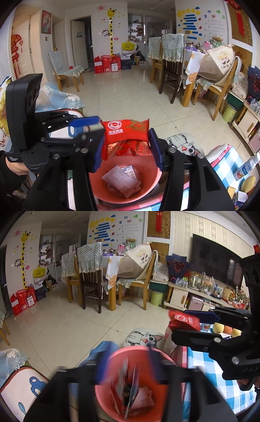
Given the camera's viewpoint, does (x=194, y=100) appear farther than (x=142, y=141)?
Yes

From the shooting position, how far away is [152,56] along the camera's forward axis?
149.7 cm

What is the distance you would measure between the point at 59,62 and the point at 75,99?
156.6 cm

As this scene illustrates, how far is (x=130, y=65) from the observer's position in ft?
9.311

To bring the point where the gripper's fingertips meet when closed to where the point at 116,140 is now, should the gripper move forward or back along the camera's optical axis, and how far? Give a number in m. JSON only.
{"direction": "back", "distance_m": 0.036}

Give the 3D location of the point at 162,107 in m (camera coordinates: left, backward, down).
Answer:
(-0.450, -1.269, 0.017)

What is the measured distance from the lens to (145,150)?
99 mm

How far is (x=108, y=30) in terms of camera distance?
7.477 ft

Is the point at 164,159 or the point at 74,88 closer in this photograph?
the point at 164,159

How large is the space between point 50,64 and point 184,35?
2258mm

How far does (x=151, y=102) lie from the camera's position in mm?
1373

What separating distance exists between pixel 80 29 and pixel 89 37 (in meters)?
0.524

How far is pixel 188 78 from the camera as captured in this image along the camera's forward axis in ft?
3.313

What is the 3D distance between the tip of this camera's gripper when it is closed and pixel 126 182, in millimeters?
329

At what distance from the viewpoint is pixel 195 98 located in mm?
1235

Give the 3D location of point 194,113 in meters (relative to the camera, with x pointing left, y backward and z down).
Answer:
(-0.897, -1.124, 0.103)

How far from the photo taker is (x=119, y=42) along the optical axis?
101.29 inches

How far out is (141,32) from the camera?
3.137 metres

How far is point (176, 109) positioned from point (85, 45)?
141.07 inches

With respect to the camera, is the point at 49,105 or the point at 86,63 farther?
the point at 86,63

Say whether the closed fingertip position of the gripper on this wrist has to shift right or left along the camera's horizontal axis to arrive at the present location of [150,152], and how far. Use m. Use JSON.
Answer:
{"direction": "right", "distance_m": 0.023}

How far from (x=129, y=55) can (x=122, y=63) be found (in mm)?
337

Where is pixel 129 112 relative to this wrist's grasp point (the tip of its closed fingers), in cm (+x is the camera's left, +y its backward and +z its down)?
(-0.4, -107.8, 4.2)

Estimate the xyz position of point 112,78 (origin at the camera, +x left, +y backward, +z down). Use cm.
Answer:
(37.2, -220.0, -61.7)

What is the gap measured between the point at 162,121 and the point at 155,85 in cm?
99.8

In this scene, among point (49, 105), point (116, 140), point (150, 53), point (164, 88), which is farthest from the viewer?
point (164, 88)

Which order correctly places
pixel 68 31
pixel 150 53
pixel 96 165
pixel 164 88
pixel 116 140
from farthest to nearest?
pixel 68 31 → pixel 164 88 → pixel 150 53 → pixel 116 140 → pixel 96 165
